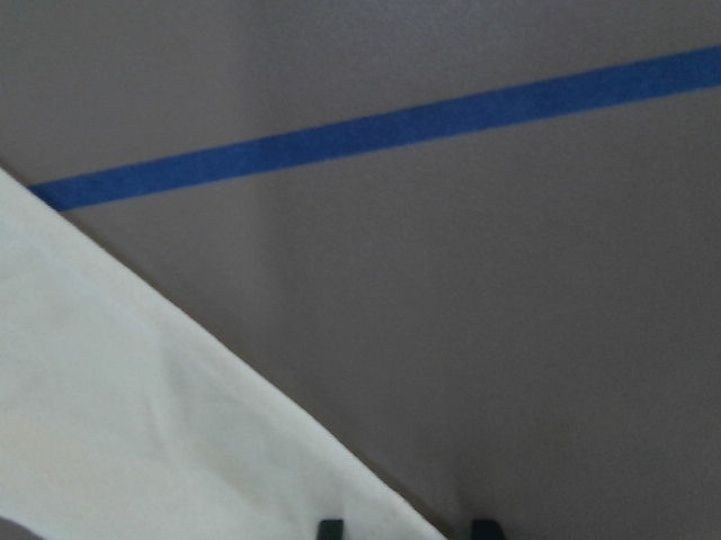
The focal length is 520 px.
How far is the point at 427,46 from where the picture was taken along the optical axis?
0.472 ft

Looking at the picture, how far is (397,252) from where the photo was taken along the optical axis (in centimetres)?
15.0

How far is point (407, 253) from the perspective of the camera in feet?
0.49

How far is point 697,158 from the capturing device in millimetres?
134

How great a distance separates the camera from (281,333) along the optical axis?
157 mm

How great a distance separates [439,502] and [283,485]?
0.155 ft

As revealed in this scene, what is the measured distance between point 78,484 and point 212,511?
1.84 inches

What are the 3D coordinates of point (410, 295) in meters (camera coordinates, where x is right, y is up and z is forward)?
(0.014, -0.008, 0.150)

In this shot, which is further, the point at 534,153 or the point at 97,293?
the point at 97,293

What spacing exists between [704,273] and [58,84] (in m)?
0.20

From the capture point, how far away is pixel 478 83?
0.467 feet

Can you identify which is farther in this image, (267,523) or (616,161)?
(267,523)

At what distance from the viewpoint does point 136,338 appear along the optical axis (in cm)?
16.5

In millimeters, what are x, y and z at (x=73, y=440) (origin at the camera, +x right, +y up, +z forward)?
(-94, -56, 170)

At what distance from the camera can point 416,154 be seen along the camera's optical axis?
0.481ft

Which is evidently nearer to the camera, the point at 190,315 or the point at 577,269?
the point at 577,269

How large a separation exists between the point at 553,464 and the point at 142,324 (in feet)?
0.43

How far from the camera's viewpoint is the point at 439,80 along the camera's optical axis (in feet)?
0.47

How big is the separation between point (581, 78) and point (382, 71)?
0.175 feet

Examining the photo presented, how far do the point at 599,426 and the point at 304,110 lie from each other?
4.79 inches

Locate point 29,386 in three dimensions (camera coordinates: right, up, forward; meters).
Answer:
(-0.110, -0.039, 0.172)
